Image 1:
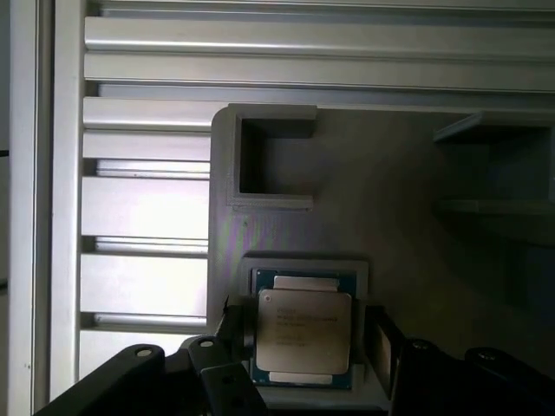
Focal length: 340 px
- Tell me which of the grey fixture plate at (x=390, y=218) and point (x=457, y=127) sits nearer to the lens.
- Point (x=457, y=127) is nearer.
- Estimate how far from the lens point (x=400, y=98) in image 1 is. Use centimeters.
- Close to 17.0cm.
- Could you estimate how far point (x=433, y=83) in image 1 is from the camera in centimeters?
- Point (x=433, y=83) in image 1 sits about 16.9cm away.
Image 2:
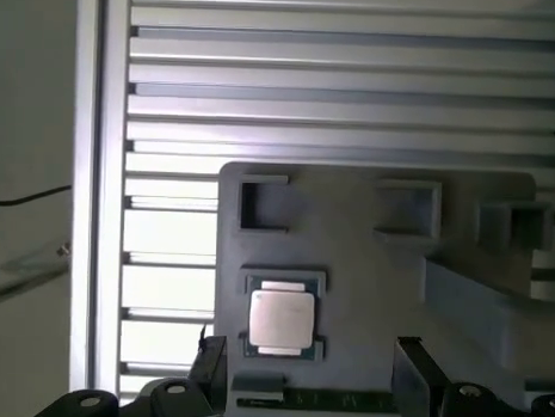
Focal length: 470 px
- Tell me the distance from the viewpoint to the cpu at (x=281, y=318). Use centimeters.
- About 31.1cm from the camera.
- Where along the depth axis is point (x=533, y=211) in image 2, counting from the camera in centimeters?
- 29.2cm or so.
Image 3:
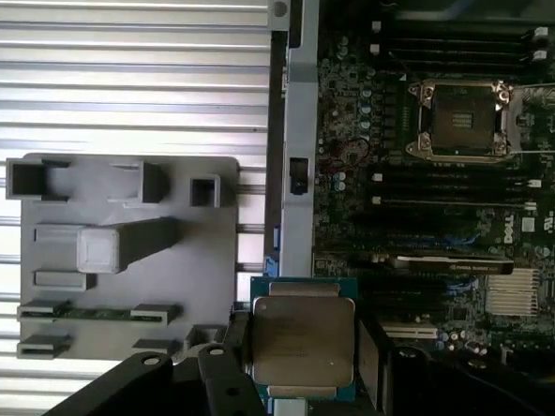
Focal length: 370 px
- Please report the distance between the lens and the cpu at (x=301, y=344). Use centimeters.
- About 15.6cm from the camera.
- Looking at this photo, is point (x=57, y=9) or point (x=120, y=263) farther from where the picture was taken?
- Point (x=57, y=9) is further away.
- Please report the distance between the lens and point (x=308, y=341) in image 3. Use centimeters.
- About 15.6cm.
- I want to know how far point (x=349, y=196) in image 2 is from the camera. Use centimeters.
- Roughly 32.3cm.
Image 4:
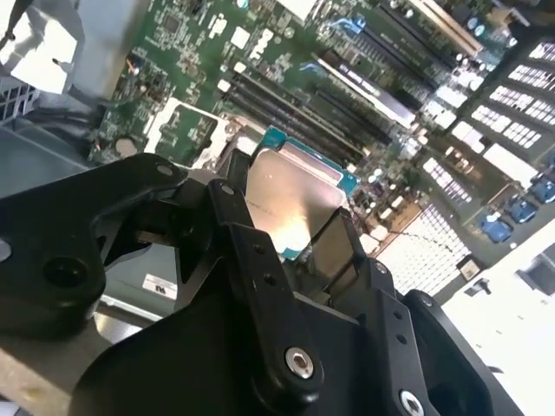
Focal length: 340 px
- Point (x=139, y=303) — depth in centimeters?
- Approximately 26.4cm.
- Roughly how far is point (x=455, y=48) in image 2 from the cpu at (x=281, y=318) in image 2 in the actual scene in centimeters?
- They're about 21.9cm apart.
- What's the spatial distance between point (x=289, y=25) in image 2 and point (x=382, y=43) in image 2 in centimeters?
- Close to 6.6cm.
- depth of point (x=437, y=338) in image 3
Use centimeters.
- Roughly 34.7cm from the viewpoint.
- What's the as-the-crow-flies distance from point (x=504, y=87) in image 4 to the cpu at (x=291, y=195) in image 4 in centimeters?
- 26.6cm
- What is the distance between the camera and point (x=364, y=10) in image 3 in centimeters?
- 33.0cm.
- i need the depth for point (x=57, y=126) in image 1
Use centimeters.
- It's 17.2cm away.
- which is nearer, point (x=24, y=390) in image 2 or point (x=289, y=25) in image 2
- Looks like point (x=289, y=25) in image 2.
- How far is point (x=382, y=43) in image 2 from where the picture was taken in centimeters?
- Somewhere near 32.6cm.
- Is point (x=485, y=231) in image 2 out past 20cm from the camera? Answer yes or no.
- Yes.
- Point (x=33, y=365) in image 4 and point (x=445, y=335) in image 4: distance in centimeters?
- approx 9.8cm
